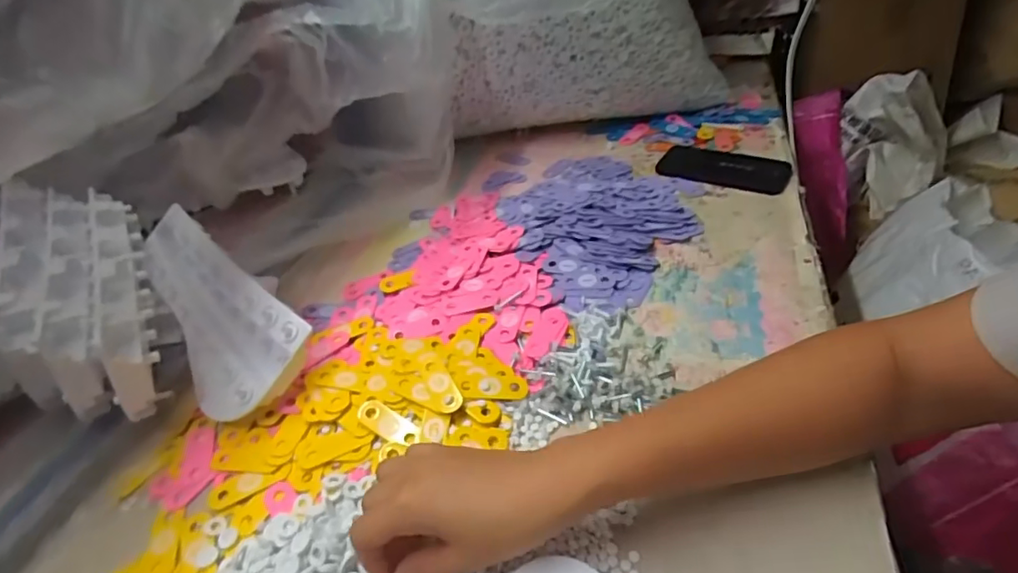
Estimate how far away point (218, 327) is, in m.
0.510
